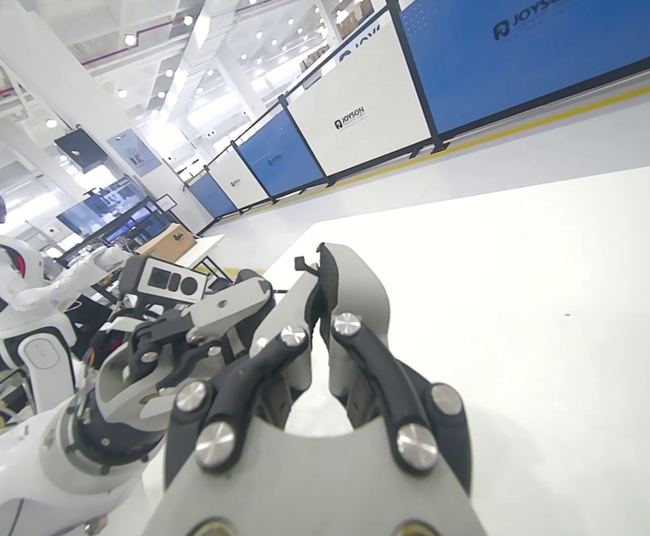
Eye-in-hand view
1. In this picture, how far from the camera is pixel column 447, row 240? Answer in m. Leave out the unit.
0.38
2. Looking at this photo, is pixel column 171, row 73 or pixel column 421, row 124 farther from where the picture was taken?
pixel column 171, row 73
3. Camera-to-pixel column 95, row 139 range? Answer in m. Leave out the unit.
3.74
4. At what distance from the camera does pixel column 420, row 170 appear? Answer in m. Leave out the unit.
2.20
